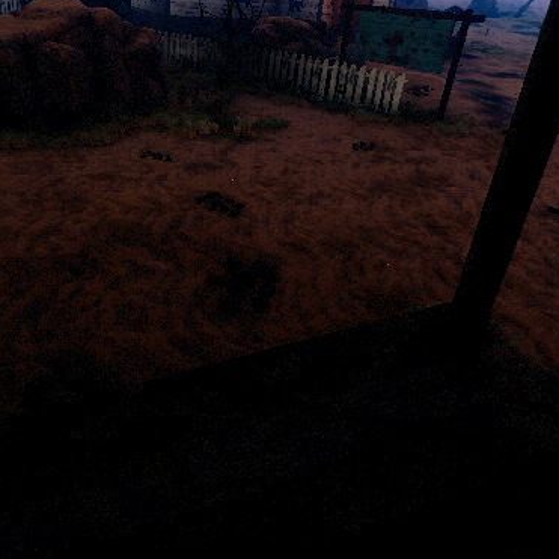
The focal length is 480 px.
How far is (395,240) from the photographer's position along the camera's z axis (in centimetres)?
582

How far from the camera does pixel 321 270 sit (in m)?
4.99

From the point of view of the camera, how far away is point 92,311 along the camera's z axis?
3932 mm

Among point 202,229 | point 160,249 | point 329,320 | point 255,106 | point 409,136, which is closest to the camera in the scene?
point 329,320

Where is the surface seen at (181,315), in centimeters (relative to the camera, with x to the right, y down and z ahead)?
(-85, 29, 408)

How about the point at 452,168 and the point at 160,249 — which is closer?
the point at 160,249

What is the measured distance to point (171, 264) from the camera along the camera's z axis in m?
4.71

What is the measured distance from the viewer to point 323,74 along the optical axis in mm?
11649

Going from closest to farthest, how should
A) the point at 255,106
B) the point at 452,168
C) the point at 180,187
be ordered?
1. the point at 180,187
2. the point at 452,168
3. the point at 255,106

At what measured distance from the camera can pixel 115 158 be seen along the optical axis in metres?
6.94

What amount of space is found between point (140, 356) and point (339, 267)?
233 centimetres

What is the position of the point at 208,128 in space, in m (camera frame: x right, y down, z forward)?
(-1.33, -2.80, 8.52)

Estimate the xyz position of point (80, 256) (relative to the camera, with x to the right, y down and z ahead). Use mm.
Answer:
(-2002, -231, 4618)

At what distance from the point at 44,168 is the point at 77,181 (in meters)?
0.77

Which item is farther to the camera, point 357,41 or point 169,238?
point 357,41

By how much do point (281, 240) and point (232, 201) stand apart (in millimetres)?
1042

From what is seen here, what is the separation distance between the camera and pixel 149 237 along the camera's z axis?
512cm

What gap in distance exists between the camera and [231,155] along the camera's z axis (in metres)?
7.67

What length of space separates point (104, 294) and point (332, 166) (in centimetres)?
477

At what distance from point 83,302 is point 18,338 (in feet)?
1.98

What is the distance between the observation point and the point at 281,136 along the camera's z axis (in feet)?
29.5

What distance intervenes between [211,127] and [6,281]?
574 centimetres

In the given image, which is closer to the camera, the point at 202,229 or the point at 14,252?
the point at 14,252
